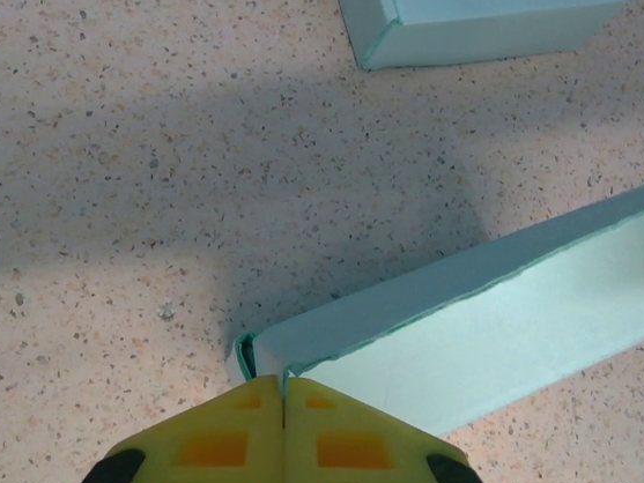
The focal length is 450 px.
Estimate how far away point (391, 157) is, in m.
0.244
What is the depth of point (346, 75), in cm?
24.6
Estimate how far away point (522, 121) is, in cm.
26.5
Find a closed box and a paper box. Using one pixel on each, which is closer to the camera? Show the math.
Closed box: pixel (488, 9), depth ≈ 22.1 cm
Paper box: pixel (465, 321), depth ≈ 11.2 cm
Comparison: 11.2 < 22.1
Closer to the camera: paper box
